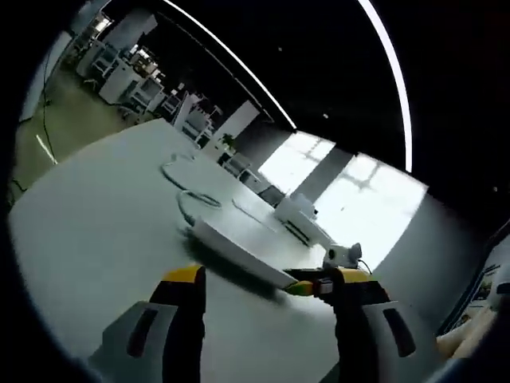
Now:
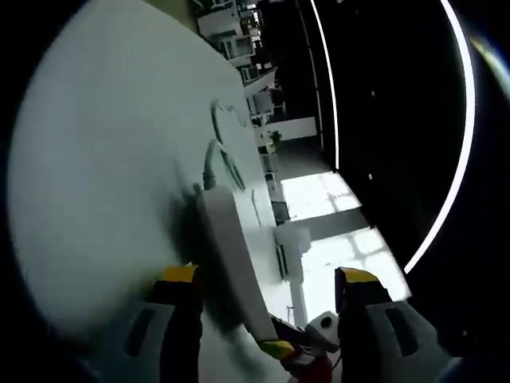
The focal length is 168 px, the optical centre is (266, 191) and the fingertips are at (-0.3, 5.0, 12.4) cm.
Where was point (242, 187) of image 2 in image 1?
[219, 205]
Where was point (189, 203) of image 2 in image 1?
[190, 238]
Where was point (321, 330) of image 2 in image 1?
[330, 261]
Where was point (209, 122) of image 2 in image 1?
[166, 181]
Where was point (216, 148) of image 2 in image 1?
[183, 195]
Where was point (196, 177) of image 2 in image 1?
[183, 222]
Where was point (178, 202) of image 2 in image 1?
[182, 239]
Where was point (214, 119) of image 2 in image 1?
[168, 176]
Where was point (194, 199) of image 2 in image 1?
[193, 234]
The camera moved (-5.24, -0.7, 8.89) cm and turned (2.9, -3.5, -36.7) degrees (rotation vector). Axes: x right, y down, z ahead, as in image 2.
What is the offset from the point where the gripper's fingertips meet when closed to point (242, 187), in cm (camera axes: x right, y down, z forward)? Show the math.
Same point in image 1: (219, 205)
Lens distortion: too large to triangulate
Depth by eye ≈ 37.0 cm
Right of the camera ≈ -5.2 cm
Down from the camera ≈ -1.1 cm
From the fingertips = (right, down, depth) − fingertips = (-5.2, -1.1, 37.0) − (-0.3, 5.0, 12.4) = (-4.9, -6.1, 24.6) cm
If I closed now, would that point be between the fingertips? no
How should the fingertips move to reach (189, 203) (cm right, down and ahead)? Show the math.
Same point in image 1: (190, 238)
Lens distortion: small
With the camera's turn undone = (190, 238) rotated by (-2.9, 3.5, 36.7) degrees = (186, 194)
Parallax in y = 194 − 203 = -9 px, too small to triangulate
Depth by eye ≈ 15.1 cm
Right of the camera ≈ -7.5 cm
Down from the camera ≈ 1.2 cm
From the fingertips = (right, down, depth) − fingertips = (-7.5, 1.2, 15.1) − (-0.3, 5.0, 12.4) = (-7.2, -3.8, 2.7) cm
If I closed now, would that point be between the fingertips? no
